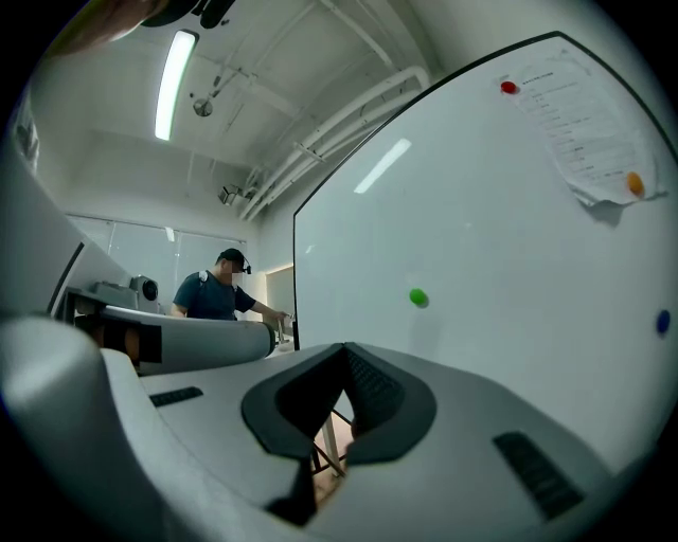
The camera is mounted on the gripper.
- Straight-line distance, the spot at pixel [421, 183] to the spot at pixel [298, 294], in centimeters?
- 64.5 centimeters
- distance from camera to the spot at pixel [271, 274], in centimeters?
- 271.2 centimeters
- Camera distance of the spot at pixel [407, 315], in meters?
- 0.296 meters
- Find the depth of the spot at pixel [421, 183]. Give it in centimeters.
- 28.2 centimeters
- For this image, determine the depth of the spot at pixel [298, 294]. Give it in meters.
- 0.723 meters
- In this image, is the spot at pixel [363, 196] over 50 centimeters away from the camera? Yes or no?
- no
